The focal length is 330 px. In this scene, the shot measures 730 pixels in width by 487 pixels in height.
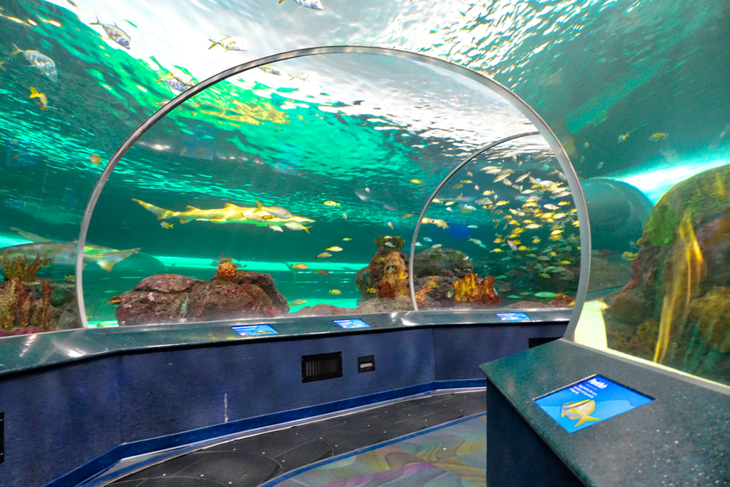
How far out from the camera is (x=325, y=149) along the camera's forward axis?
1085cm

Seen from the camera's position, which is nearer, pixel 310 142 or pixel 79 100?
pixel 79 100

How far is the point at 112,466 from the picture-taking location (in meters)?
2.70

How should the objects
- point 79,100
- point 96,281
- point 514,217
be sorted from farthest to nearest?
point 96,281 > point 514,217 > point 79,100

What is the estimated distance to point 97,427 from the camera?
8.61 feet

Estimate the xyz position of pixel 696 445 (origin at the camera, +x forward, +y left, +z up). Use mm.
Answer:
(878, -871, -530)

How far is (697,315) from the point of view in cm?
130

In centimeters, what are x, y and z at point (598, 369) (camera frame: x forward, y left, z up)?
(159, -111, -60)

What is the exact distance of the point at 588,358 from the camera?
70.4 inches

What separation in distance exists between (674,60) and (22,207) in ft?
61.4

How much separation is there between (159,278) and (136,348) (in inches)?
150

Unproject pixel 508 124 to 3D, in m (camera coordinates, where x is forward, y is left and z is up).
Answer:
(6.34, -2.73, 2.26)

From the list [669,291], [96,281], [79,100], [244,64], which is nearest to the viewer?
[669,291]

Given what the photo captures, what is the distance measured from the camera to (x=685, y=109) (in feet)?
4.53

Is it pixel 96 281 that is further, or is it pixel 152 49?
pixel 96 281

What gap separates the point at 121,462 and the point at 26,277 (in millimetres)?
3840

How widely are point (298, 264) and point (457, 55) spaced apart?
6110 millimetres

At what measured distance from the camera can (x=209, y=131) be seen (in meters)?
9.50

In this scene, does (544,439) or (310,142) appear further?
(310,142)

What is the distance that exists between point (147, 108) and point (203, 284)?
170 inches

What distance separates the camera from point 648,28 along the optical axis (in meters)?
1.55

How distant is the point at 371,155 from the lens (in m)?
10.6

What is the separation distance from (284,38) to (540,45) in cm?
238
